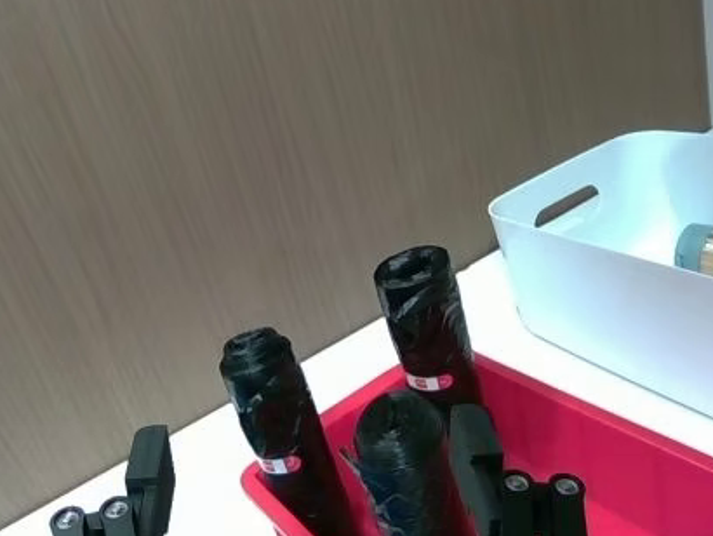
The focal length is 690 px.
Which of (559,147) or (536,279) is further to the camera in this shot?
(559,147)

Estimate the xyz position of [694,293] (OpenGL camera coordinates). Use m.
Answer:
(0.195, -0.014, -0.421)

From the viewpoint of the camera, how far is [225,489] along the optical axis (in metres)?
0.52

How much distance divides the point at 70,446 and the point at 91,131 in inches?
10.01

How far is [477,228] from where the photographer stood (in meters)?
0.73

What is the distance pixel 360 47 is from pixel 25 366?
15.13 inches

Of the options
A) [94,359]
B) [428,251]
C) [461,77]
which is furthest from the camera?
[461,77]

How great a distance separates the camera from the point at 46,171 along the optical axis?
18.92 inches

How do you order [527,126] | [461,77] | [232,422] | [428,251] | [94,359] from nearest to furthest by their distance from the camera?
[428,251] < [94,359] < [232,422] < [461,77] < [527,126]

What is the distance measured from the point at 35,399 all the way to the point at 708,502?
0.45 metres

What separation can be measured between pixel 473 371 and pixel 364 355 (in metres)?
0.21

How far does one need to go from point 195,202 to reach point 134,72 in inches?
4.52

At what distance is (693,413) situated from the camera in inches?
18.95

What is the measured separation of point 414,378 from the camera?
0.42m

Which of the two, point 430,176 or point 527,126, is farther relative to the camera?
point 527,126

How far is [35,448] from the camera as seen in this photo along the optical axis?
0.53 metres

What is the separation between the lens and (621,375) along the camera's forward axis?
0.52 m

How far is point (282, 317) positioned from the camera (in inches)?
24.57

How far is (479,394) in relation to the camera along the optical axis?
44.7 centimetres

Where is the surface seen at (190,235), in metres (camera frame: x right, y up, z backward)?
(-0.137, 0.026, -0.556)

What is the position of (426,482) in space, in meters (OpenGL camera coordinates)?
(0.026, -0.082, -0.273)

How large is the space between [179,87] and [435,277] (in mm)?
266
